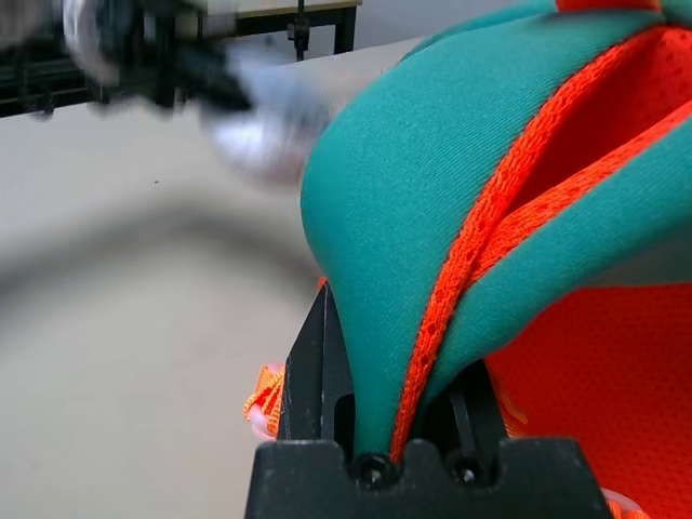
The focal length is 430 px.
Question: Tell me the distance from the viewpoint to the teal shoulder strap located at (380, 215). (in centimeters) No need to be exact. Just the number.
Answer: 7

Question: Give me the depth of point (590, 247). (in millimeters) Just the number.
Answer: 63

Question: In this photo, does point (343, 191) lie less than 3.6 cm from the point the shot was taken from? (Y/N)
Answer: N

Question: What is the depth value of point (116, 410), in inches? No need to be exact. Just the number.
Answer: 11

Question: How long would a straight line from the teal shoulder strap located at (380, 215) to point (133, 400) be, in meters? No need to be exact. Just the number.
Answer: 0.28

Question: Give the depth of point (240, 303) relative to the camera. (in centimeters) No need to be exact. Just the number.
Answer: 36

